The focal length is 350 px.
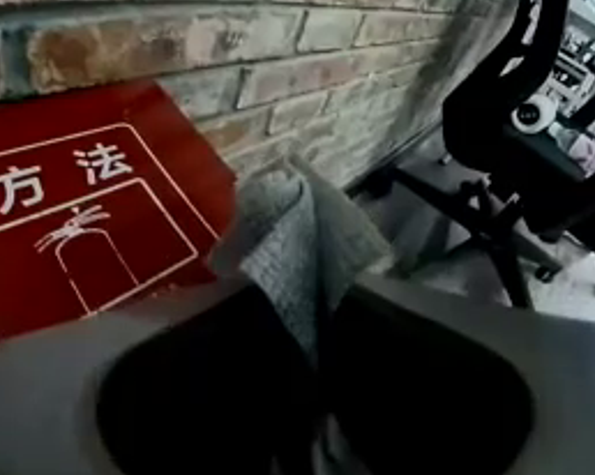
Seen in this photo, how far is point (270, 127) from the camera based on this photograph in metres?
0.400

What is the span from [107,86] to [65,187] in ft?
0.265

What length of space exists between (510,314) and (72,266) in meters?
0.136

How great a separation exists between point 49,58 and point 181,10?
0.090 metres

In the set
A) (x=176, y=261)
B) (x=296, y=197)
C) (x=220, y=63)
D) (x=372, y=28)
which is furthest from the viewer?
(x=372, y=28)

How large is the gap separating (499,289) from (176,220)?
3.600 feet

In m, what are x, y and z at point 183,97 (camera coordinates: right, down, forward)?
(-0.094, -0.108, 0.256)

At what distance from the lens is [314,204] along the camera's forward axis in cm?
10.9

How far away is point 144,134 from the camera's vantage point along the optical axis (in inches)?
6.70

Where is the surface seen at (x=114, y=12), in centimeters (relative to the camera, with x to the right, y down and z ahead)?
(-10.9, -12.1, 15.6)

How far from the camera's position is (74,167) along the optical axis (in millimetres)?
141

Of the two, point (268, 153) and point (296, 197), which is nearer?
point (296, 197)

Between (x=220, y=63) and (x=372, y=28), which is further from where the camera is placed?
(x=372, y=28)

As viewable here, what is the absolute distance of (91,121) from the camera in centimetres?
15.8

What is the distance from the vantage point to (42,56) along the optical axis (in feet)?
0.483

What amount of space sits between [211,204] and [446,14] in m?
0.682

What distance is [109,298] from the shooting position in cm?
12.3

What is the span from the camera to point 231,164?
0.401 metres

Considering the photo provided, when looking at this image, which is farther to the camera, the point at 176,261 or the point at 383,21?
the point at 383,21

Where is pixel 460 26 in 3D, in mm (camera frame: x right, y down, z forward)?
(422, -496, 711)

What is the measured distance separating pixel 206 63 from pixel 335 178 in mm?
568

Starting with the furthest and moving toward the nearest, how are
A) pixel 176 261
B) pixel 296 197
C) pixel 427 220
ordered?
pixel 427 220 > pixel 176 261 > pixel 296 197

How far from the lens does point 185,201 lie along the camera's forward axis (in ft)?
0.524
